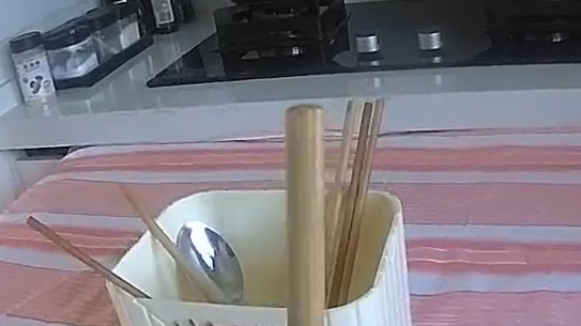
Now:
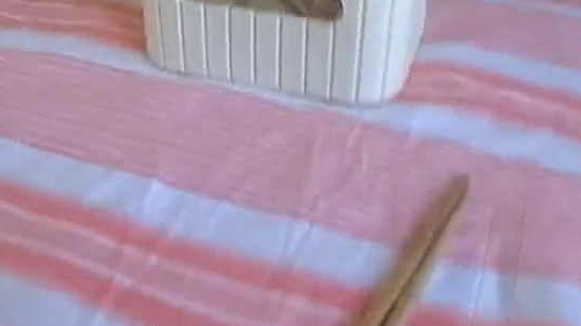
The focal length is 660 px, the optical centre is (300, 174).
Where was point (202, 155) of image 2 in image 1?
out of view
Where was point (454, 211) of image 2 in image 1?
out of view
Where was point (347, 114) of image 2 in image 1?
out of view
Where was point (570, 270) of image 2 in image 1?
out of view
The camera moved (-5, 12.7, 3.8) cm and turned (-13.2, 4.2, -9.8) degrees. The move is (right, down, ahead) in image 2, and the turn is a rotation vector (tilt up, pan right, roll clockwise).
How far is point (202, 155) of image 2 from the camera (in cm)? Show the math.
Match in image 1: out of view, so can't triangulate
Estimated depth ≈ 32.5 cm
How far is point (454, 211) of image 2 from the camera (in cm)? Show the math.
Match in image 1: out of view, so can't triangulate
Estimated depth ≈ 29.9 cm
